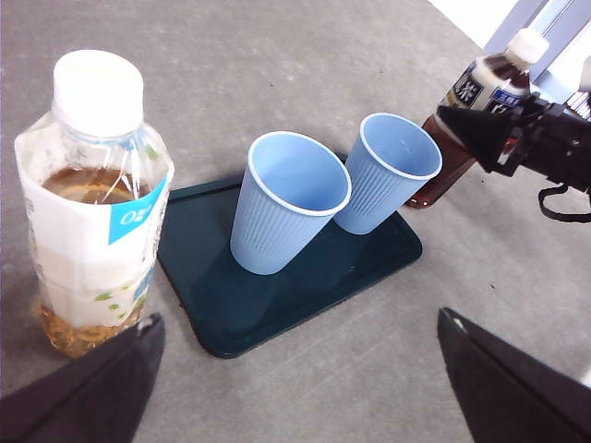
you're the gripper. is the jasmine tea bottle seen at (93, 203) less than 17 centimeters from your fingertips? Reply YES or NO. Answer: YES
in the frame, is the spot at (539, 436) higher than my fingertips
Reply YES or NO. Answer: NO
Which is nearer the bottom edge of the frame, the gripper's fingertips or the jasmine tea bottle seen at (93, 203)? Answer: the gripper's fingertips
